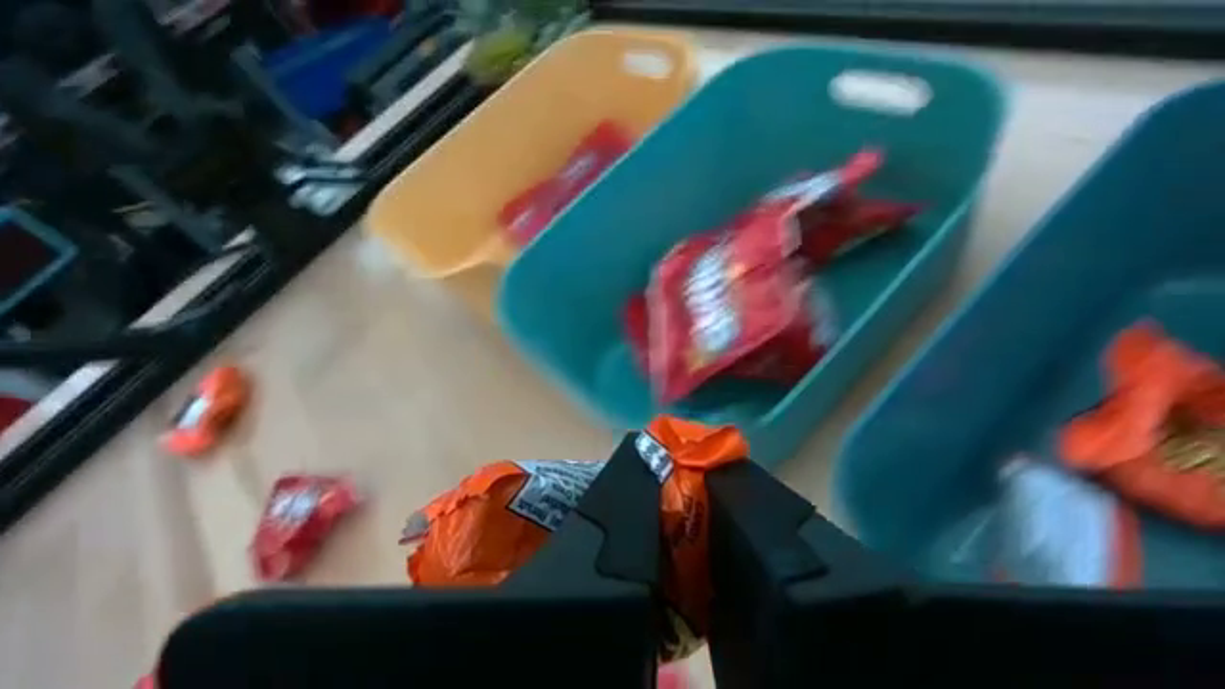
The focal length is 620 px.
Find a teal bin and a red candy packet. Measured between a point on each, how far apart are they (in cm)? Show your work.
Teal bin: at (806, 104), depth ≈ 31.4 cm
Red candy packet: at (312, 500), depth ≈ 34.2 cm
Offset in the image plane ≈ 33.7 cm
Depth offset = 34.2 - 31.4 = 2.8 cm
Distance = sqrt(offset in the image plane^2 + depth offset^2) = sqrt(33.7^2 + 2.8^2) = 33.8 cm
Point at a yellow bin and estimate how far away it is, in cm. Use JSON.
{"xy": [615, 75], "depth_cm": 42.0}
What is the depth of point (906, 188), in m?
0.29
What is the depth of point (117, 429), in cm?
53.3
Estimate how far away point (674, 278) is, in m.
0.28
